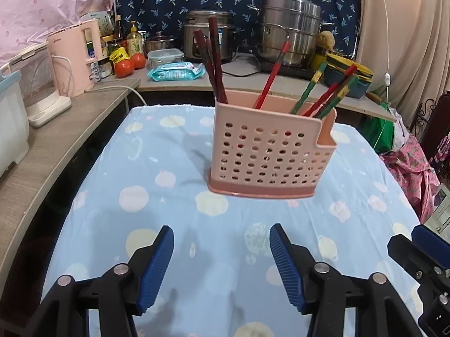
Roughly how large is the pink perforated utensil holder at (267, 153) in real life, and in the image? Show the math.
Physical span ≈ 15.8 cm
Edges: (269, 198), (278, 96)
Apparent span = sqrt((278 - 269)^2 + (198 - 96)^2) = 102 px
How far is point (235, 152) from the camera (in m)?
0.28
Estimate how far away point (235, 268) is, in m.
0.24
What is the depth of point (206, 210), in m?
0.30
